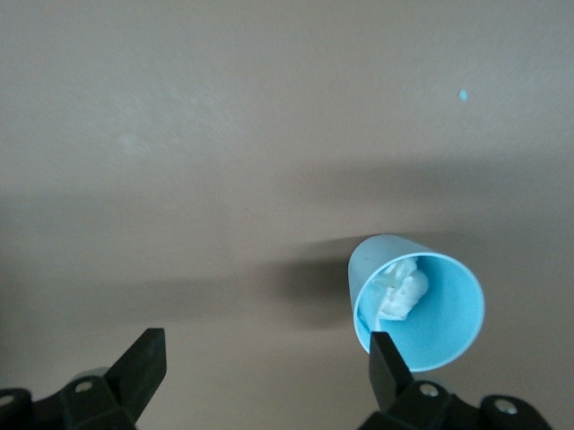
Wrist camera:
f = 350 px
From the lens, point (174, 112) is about 25.7 centimetres away.
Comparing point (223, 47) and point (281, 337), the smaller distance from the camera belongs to point (223, 47).
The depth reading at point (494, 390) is 30.7 centimetres.
